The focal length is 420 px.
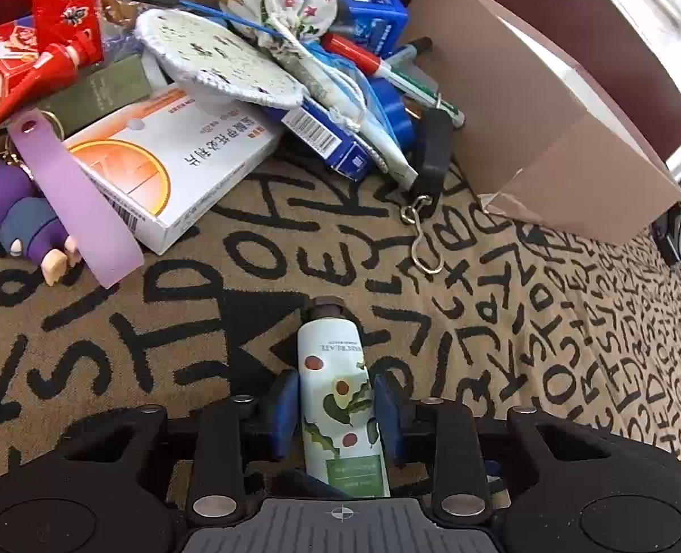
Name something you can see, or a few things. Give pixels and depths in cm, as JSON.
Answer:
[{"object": "brown cardboard box", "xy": [548, 125], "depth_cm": 26.1}, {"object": "white hand cream tube", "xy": [339, 396], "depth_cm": 13.2}, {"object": "hook", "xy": [430, 170], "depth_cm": 24.6}, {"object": "white-orange medicine box", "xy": [175, 164], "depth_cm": 17.2}]

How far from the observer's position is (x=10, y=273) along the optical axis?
128mm

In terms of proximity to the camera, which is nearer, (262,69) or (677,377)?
(262,69)

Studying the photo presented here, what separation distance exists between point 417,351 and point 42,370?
168mm

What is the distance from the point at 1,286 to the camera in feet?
0.404

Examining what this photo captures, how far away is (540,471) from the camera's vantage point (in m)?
0.067

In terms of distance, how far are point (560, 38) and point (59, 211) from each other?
628 millimetres

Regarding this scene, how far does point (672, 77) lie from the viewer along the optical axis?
0.592m

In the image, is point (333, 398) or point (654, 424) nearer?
point (333, 398)

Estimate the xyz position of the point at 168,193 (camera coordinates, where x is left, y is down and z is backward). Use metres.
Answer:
(0.070, -0.034, -0.162)

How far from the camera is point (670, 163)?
84.7cm

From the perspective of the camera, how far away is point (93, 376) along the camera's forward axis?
12.6 centimetres

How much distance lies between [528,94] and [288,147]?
18.4 cm

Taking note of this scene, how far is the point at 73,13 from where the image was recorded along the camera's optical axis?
13.9 cm

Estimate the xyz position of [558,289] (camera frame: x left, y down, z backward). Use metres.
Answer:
(-0.179, 0.010, -0.316)

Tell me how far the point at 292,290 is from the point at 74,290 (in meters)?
0.095

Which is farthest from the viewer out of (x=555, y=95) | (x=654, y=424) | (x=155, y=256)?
(x=654, y=424)

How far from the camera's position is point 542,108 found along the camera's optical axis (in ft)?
0.866
